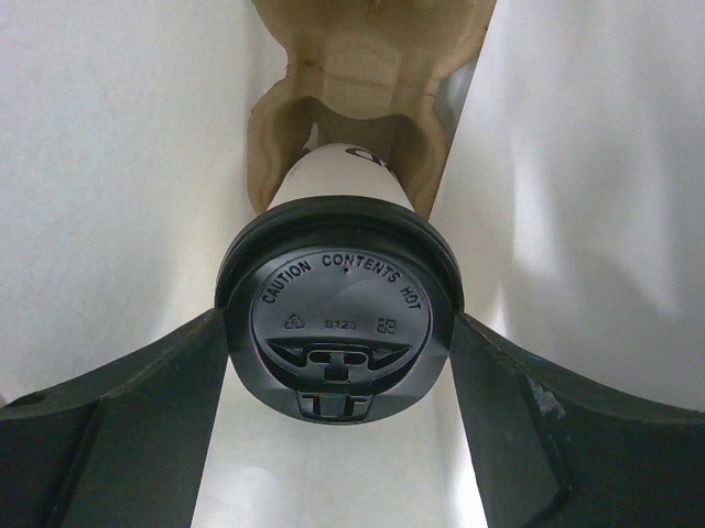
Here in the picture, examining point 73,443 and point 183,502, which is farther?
point 183,502

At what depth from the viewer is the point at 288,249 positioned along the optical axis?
4.89 inches

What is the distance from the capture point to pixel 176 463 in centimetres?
10.2

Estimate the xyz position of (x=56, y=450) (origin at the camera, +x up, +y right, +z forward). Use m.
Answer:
(-0.026, -0.040, 0.060)

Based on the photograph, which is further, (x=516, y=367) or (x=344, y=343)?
(x=344, y=343)

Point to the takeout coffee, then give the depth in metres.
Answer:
[336, 319], 0.135 metres

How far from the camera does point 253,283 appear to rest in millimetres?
128

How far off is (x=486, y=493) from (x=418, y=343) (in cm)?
4.6

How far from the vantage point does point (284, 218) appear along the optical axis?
0.420ft

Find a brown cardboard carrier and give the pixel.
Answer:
[368,54]

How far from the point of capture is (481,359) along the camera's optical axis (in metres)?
0.114

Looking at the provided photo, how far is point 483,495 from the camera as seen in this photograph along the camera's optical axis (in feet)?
0.373

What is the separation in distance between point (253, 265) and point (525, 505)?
3.50 inches

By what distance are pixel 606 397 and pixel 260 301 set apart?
0.092 m

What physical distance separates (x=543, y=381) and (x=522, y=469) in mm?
19

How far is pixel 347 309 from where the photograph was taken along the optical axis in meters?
0.133

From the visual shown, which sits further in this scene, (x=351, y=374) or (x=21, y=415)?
(x=351, y=374)

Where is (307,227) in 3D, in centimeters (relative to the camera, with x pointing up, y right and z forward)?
(1.2, -1.1, 12.8)

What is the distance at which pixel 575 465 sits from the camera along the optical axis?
6.8cm
